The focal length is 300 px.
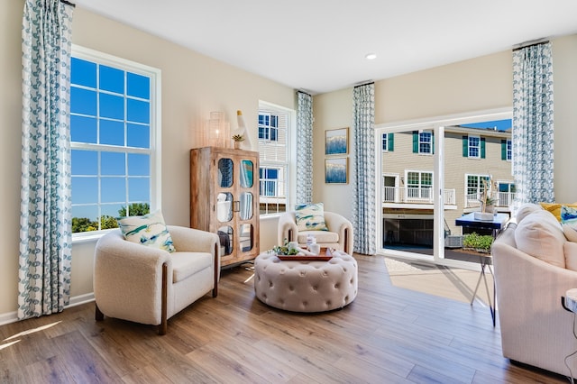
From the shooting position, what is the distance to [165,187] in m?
3.52

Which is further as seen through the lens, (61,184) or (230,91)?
(230,91)

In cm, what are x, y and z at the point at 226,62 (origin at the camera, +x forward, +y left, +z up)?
(415, 86, 181)

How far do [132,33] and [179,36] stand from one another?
483mm

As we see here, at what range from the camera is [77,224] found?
3.00 m

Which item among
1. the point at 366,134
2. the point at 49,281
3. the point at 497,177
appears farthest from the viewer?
the point at 366,134

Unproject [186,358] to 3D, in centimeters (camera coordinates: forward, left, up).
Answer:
(195, 67, -109)

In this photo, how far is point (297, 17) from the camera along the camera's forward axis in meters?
2.97

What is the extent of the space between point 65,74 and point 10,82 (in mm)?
396

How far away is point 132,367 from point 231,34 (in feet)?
10.7

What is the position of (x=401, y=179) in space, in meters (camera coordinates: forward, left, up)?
(4.94, -1.88, 0.20)

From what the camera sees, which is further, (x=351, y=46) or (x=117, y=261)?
(x=351, y=46)

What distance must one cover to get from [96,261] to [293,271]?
1.63 m

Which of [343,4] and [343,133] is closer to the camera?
[343,4]

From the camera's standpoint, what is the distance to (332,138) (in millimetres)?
5355

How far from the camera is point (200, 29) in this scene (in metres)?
3.24

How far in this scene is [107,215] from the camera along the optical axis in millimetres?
3168

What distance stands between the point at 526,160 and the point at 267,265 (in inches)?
127

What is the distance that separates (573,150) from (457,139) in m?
1.27

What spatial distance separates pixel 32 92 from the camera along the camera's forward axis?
2.50 m

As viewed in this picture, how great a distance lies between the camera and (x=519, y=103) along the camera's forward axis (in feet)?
11.6

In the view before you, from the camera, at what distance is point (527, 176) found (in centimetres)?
346

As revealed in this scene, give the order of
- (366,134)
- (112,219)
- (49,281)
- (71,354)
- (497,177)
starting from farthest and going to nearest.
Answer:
1. (366,134)
2. (497,177)
3. (112,219)
4. (49,281)
5. (71,354)
